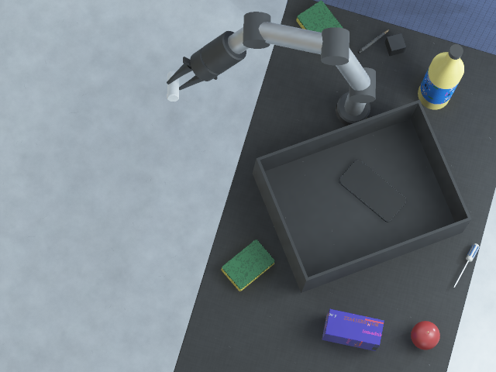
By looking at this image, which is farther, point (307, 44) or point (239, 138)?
point (239, 138)

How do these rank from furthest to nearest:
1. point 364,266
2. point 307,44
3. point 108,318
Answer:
point 108,318
point 364,266
point 307,44

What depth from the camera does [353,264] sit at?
14.030 feet

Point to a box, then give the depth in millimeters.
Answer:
(353, 330), 4272 millimeters

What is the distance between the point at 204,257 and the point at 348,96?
923 millimetres

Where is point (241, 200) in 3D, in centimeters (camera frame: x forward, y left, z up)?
(440.7, 1.5, -3.3)

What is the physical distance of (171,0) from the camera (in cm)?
532.8

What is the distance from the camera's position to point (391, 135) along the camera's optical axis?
447.2 cm

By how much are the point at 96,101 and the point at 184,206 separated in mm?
377

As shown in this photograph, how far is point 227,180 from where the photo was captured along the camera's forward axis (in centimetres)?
519.8

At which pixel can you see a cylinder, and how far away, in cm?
(173,88), 433.8 cm

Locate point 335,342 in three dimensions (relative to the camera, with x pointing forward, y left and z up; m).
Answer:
(4.324, -0.197, -0.350)

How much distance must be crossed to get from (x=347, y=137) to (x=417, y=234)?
27.3 centimetres

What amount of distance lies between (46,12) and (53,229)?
0.61m

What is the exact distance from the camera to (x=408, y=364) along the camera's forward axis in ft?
14.21

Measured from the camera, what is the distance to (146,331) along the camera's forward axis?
5071 mm

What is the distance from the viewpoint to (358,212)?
4.42 m

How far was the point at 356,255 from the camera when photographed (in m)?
4.39

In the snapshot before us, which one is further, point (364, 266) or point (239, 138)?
point (239, 138)
